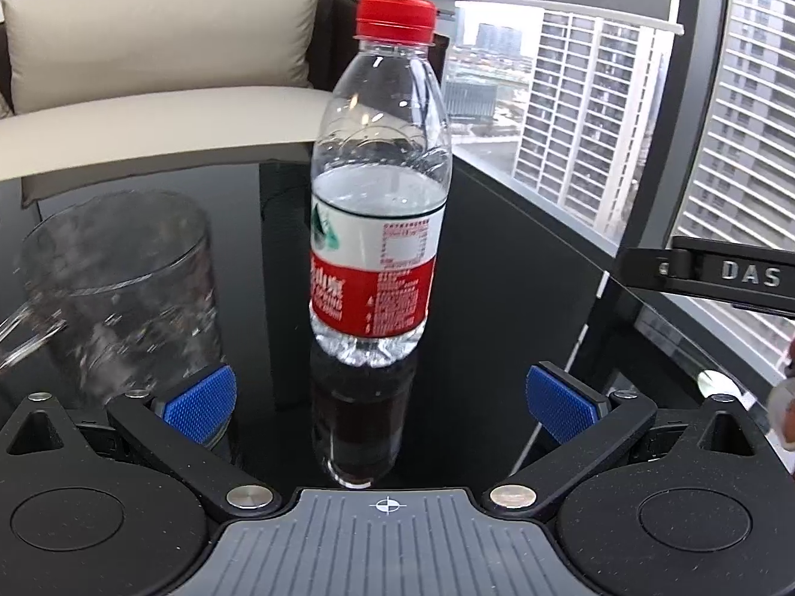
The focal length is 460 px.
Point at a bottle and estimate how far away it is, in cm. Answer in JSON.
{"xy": [382, 147], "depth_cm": 19.9}
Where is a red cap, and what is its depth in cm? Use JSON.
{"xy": [386, 17], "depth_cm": 18.1}
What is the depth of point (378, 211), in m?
0.21
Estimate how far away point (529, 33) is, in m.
1.44
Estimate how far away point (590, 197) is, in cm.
141.5
